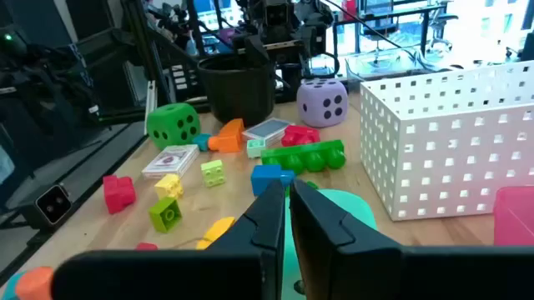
**distance from camera to the purple die? Give it in mm.**
~525 mm

**What's the camera depth reading for the small blue brick at [268, 172]? Give it in mm.**
~374 mm

**For the next grasp on the purple die, shift left or shift right?**
right

**L/R offset to the small blue brick at [268, 172] from the tips? Give it in mm.**
9 mm to the left

